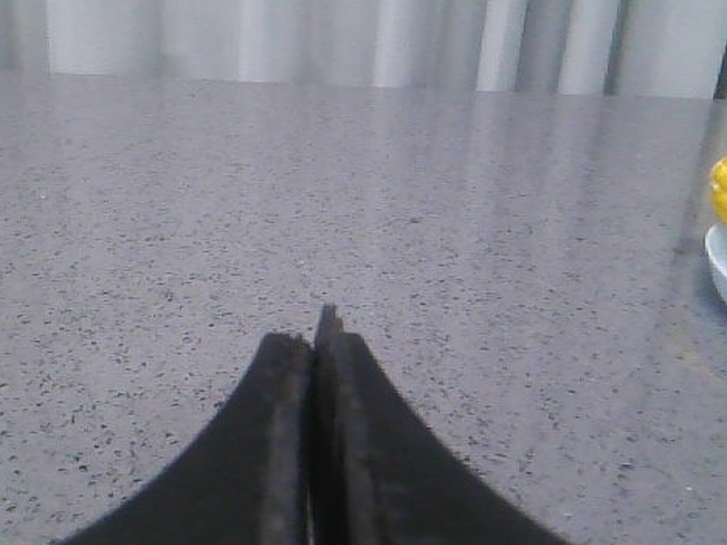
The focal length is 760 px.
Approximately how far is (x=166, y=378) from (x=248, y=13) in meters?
0.510

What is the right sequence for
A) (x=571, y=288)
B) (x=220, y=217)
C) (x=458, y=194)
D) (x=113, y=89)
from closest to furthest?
(x=571, y=288)
(x=220, y=217)
(x=458, y=194)
(x=113, y=89)

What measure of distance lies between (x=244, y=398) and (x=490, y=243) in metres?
0.330

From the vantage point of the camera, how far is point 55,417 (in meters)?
0.256

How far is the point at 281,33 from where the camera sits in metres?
0.720

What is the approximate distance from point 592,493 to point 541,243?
0.637 feet

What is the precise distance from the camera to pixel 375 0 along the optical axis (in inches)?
28.24

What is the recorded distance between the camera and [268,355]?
11.1 centimetres

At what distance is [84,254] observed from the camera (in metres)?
0.366

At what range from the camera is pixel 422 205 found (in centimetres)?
46.0

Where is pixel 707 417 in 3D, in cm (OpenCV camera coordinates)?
(12.3, 5.1, 28.9)

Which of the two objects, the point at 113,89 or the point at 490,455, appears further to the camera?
the point at 113,89

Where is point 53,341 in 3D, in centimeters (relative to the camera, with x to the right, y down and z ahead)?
(-12.2, 2.7, 29.7)

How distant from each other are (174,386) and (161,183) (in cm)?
21.4

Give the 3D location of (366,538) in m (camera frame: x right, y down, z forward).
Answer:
(0.000, 0.024, 0.073)

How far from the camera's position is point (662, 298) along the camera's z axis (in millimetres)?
371

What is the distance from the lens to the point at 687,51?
0.772m

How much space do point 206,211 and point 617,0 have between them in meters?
0.518

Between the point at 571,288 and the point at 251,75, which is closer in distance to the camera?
the point at 571,288

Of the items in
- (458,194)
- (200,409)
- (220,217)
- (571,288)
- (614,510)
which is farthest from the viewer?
(458,194)

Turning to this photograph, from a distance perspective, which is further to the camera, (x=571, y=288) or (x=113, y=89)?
(x=113, y=89)

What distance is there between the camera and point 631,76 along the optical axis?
79.6 centimetres

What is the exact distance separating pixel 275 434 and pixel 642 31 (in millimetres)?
792
